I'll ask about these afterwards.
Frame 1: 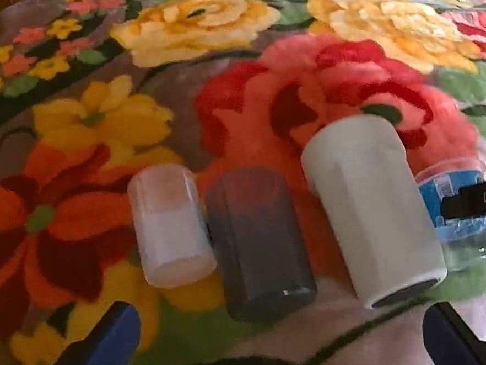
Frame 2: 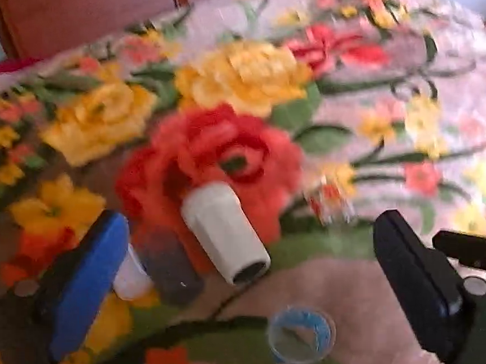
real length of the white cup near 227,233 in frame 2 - 14.8 cm.
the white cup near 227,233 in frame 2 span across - 7.1 cm.
